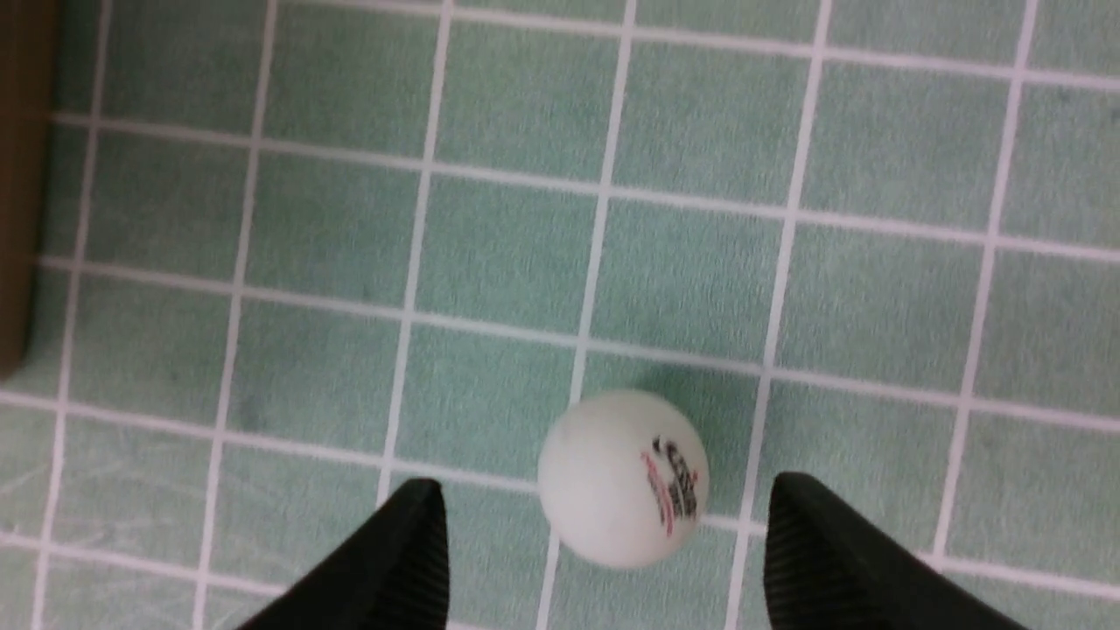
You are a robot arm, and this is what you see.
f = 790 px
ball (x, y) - (x=624, y=477)
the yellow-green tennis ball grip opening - Yellow-green tennis ball not found
